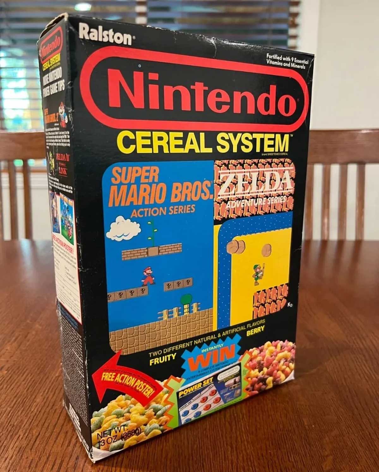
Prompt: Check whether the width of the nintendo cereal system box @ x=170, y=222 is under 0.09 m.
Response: nope

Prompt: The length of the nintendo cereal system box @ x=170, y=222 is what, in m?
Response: It's 0.285 m long.

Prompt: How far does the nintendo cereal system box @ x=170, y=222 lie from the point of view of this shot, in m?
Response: I'd say 0.448 m.

